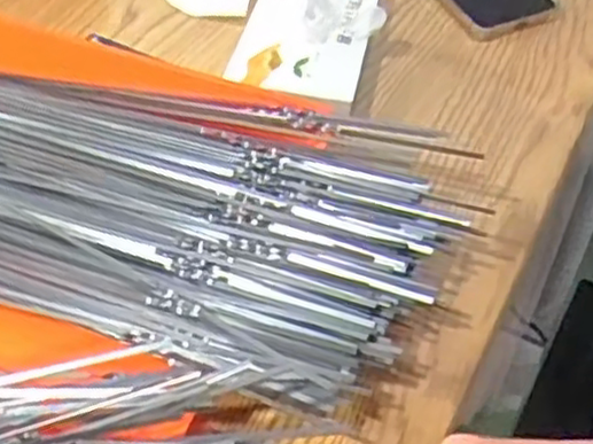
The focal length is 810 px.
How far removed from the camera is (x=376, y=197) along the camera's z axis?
45.6 cm

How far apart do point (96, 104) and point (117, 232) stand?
4.05 inches

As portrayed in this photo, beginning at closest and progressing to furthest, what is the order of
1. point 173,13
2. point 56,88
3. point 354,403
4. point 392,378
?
1. point 354,403
2. point 392,378
3. point 56,88
4. point 173,13

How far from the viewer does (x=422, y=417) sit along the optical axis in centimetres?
42.1

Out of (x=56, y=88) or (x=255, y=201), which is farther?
(x=56, y=88)

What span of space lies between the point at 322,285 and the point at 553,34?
34.5cm

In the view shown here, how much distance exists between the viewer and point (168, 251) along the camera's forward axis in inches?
17.36

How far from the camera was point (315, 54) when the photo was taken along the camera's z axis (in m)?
0.56

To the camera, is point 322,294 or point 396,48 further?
point 396,48

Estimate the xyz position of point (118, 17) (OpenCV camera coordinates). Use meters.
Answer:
(-0.139, -0.159, 0.616)

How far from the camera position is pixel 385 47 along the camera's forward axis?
0.62 metres

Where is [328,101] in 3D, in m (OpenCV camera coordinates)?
(0.021, -0.081, 0.538)

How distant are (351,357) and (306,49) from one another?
24.1cm

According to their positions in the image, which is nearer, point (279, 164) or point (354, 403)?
point (354, 403)

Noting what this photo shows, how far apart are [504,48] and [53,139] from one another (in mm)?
347

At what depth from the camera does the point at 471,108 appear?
23.18 inches

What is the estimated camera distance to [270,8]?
1.824 feet

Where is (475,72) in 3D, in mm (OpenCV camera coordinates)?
(134, -112, 605)

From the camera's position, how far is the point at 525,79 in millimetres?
611

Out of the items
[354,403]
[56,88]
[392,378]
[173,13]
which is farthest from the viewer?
[173,13]

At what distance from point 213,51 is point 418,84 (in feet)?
0.51

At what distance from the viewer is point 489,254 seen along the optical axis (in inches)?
19.42

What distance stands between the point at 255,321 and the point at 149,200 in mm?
102
